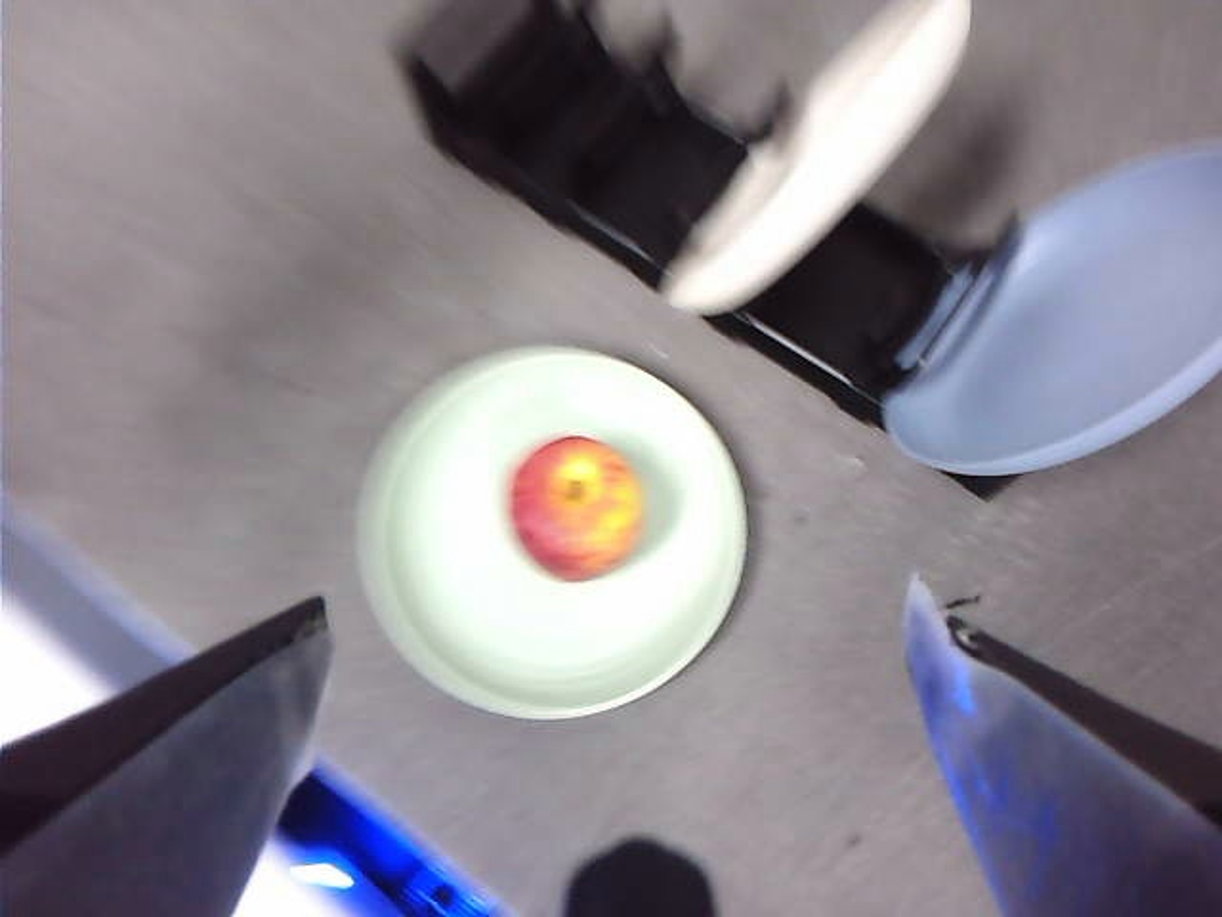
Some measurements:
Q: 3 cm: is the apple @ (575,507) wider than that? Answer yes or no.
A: Yes.
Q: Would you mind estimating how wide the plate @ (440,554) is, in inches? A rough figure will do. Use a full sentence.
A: The real width of the plate @ (440,554) is roughly 8 in.
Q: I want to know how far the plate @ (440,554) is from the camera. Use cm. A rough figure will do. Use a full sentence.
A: The distance from the camera to the plate @ (440,554) is 47 cm.
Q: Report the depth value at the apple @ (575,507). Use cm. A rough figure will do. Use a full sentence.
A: Seen from the camera, the apple @ (575,507) lies at a depth of 41 cm.
